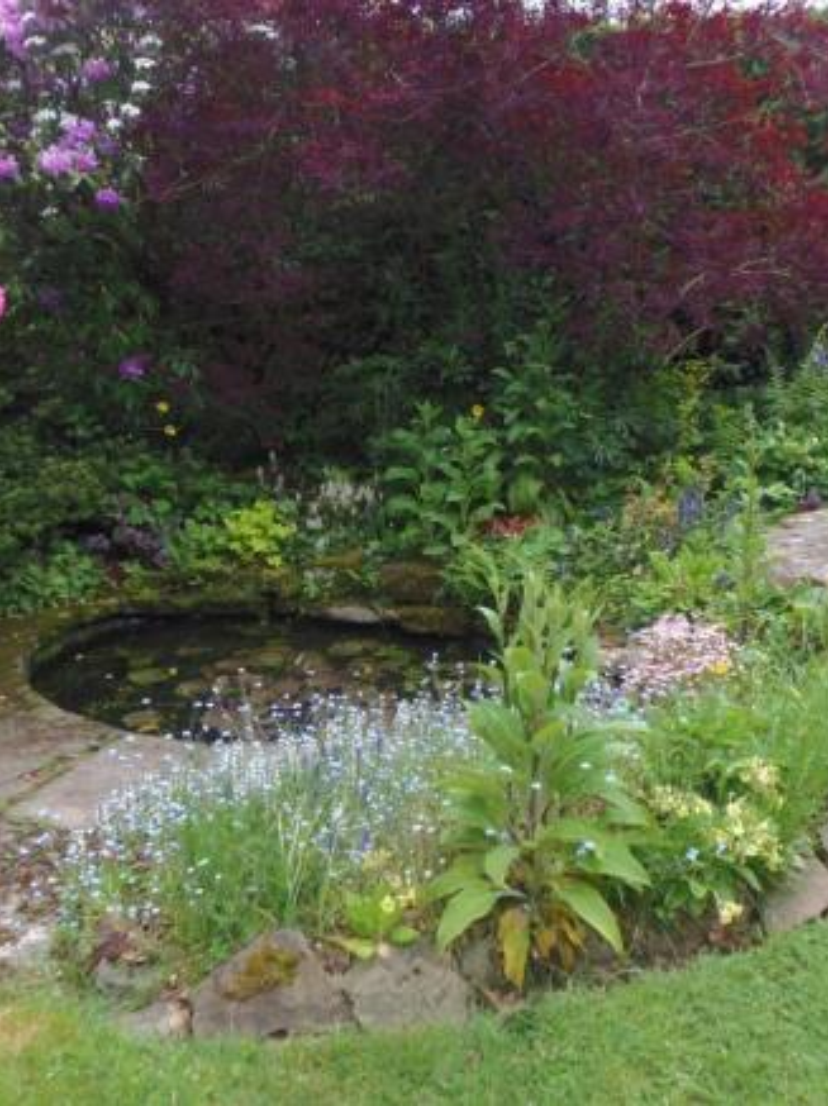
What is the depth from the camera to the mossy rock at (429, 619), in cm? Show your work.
Edges: (389, 613), (481, 620)
Real size across the view: about 42.3 cm
Apparent size = sqrt((481 - 389)^2 + (620 - 613)^2) = 92 px
Focal length: about 1020 px
Depth = focal length * real size / apparent size = 1020 * 42.3 / 92 = 469.0 cm
